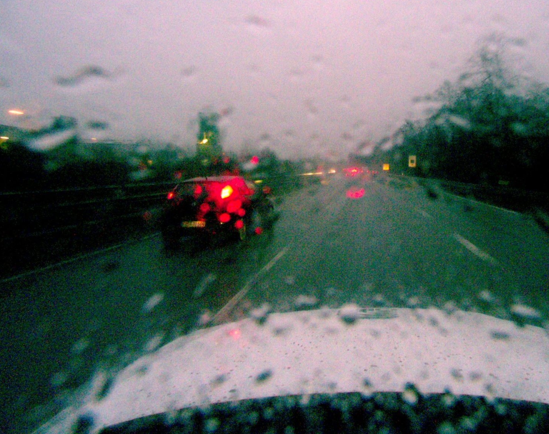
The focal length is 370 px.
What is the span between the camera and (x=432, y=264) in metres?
5.64

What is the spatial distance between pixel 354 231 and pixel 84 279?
5.44 meters

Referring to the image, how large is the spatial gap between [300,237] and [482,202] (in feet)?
37.8

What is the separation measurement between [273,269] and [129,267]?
2.26 meters

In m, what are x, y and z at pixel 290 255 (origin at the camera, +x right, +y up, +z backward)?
(0.33, -0.67, -6.75)

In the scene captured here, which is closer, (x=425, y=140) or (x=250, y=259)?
(x=250, y=259)

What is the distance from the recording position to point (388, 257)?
252 inches

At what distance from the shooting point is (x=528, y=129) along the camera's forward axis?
2587 centimetres

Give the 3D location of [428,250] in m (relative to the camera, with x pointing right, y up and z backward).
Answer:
(2.88, -0.66, -6.55)

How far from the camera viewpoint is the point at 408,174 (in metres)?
57.9

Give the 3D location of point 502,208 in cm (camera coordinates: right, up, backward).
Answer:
(921, 23, -1338)

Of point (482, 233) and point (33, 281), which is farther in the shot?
point (482, 233)

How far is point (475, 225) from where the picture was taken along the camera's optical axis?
30.1 feet

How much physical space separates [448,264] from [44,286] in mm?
5757

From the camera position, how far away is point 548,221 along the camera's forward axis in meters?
9.53

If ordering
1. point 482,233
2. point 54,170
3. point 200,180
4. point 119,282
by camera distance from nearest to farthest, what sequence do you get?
point 119,282
point 200,180
point 482,233
point 54,170

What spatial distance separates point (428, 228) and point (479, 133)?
78.1ft

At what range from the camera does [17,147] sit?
2642 centimetres

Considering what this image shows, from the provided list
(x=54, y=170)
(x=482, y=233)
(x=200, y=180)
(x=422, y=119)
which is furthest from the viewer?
(x=422, y=119)

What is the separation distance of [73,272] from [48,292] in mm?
709

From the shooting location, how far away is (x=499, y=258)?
5710mm

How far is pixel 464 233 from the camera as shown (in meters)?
8.03

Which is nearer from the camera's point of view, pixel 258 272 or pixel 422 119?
pixel 258 272
